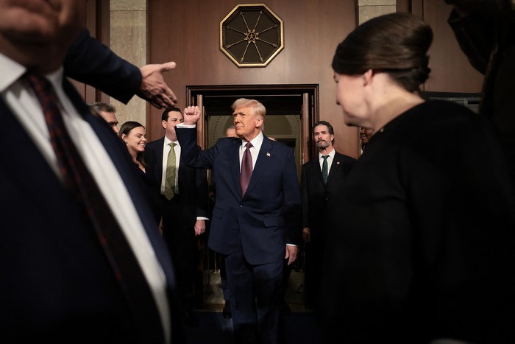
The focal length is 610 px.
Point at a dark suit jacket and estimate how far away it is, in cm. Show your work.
Pixel: (257, 202)
Endpoints: (194, 129), (282, 258)
Span in the image = √((282 − 194)² + (258 − 129)²) = 156 px
True span ≈ 108.8 cm
Distance from the camera = focal length × true span ÷ span in the image = 610 × 108.8 ÷ 156 = 425.4 cm
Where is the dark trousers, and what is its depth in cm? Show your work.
Pixel: (180, 246)
Endpoints: (173, 197), (190, 306)
Span in the image = √((190 − 173)² + (306 − 197)²) = 110 px
True span ≈ 89.6 cm
Distance from the camera = focal length × true span ÷ span in the image = 610 × 89.6 ÷ 110 = 496.9 cm
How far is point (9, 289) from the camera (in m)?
2.081
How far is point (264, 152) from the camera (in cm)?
433.5
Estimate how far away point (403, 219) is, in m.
2.464
